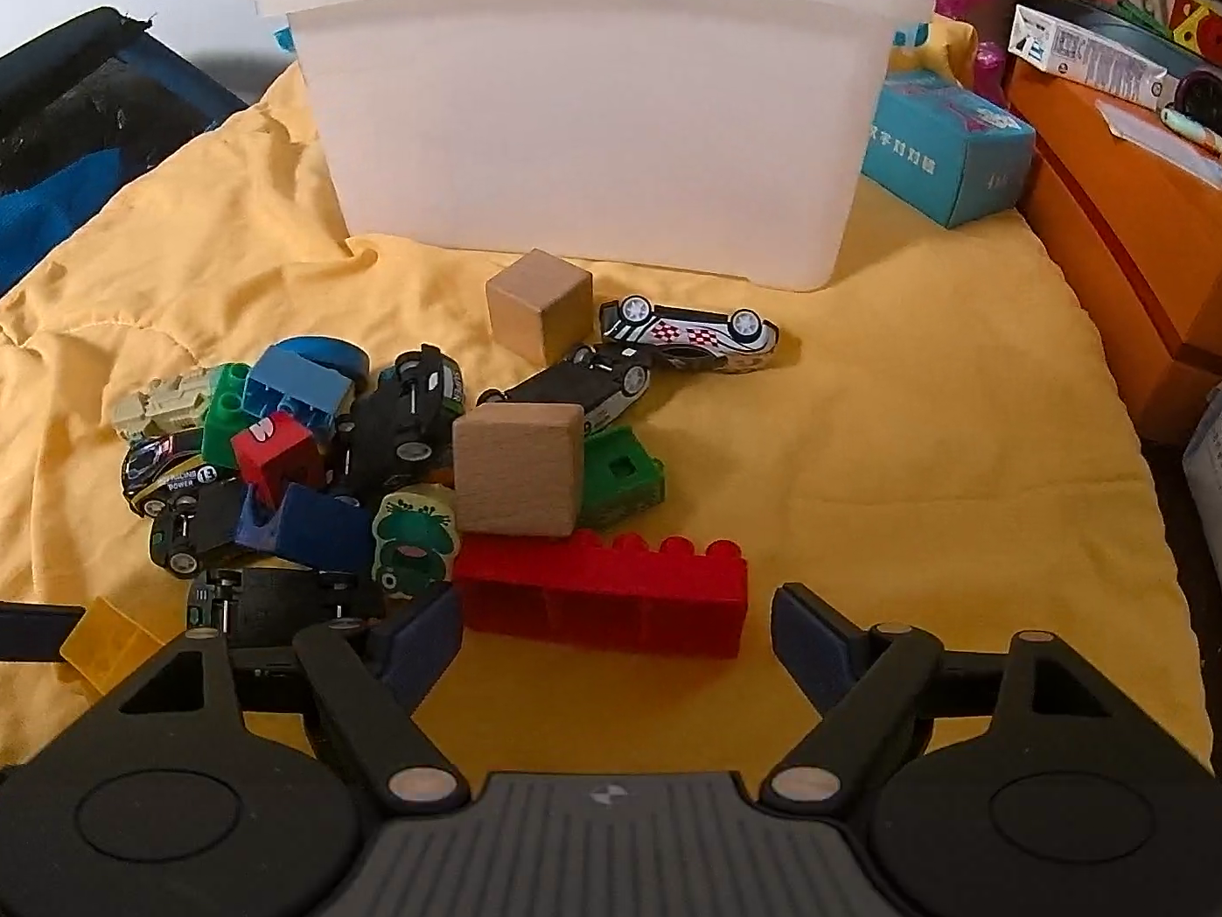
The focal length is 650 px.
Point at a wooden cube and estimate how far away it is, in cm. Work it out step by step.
Location: (517, 456)
Edge pixels: (516, 535), (519, 404)
Apparent span = √((519 − 516)² + (535 − 404)²) = 131 px
Real span ≈ 3.3 cm
Depth = focal length × real span ÷ apparent span = 650 × 3.3 ÷ 131 = 16.4 cm
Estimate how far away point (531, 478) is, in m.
0.158
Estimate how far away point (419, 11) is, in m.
0.199
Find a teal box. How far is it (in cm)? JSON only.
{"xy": [944, 148], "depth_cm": 31.0}
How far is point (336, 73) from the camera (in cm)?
22.7
